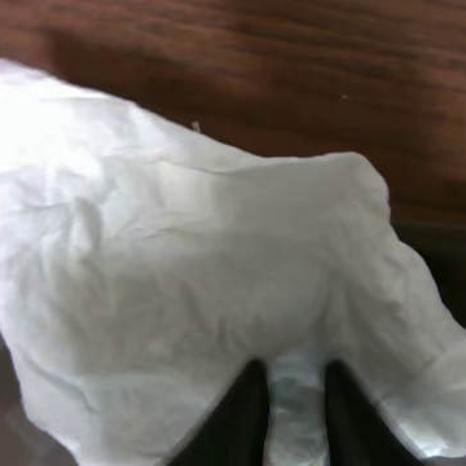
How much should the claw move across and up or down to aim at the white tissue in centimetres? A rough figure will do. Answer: left: 2, up: 3
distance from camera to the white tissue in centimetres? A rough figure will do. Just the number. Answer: 8
